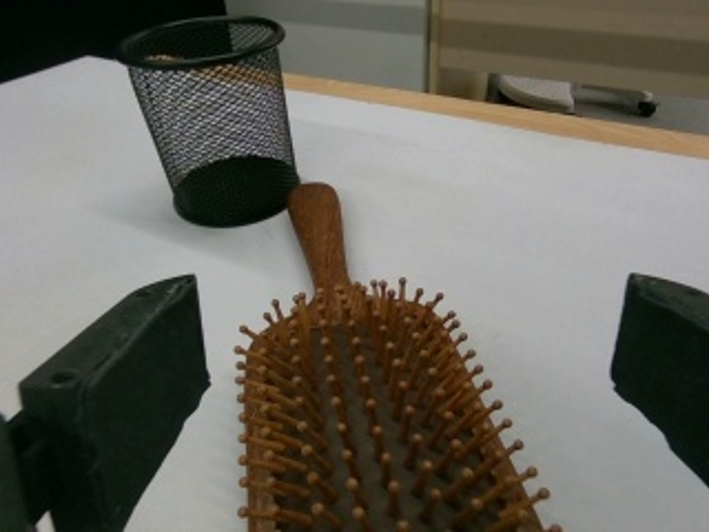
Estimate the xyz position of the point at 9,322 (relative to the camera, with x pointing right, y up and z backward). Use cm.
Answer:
(-16.8, -2.8, -23.8)

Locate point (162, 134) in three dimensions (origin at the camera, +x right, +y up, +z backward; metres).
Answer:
(-0.104, 0.072, -0.264)

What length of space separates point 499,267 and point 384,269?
0.06m

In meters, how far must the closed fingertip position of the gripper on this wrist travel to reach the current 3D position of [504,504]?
0.06

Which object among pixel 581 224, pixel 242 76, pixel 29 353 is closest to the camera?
pixel 29 353

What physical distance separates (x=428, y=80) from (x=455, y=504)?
59.49 inches

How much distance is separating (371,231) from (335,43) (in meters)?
1.44

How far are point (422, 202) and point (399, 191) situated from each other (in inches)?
0.79

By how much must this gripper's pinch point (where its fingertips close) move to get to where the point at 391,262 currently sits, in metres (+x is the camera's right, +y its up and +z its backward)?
(0.008, 0.008, -0.146)

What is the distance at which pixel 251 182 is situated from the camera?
0.28m

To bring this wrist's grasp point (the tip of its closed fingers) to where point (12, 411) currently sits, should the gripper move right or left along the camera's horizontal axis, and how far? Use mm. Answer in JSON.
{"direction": "left", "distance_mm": 150}

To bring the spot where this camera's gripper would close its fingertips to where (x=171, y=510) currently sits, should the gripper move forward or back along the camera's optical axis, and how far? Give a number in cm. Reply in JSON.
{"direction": "forward", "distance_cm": 5.0}

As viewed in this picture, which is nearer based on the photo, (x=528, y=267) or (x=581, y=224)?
(x=528, y=267)

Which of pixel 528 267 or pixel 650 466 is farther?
pixel 528 267

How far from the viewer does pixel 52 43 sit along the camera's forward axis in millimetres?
1061

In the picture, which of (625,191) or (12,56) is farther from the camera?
(12,56)

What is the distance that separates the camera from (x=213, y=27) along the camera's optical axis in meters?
0.29

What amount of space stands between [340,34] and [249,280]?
57.68 inches

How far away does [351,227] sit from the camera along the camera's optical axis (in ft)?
0.94

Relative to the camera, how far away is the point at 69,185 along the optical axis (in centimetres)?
34.7

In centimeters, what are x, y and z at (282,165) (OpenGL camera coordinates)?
(-4.4, 6.2, -29.6)

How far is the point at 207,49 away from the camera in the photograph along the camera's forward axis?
0.973ft

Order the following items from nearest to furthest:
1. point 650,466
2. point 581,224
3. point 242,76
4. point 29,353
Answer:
point 650,466, point 29,353, point 242,76, point 581,224

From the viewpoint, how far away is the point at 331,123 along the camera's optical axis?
1.349 ft

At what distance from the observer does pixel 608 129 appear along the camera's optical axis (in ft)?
1.37

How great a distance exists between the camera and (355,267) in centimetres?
25.7

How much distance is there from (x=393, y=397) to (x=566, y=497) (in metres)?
0.07
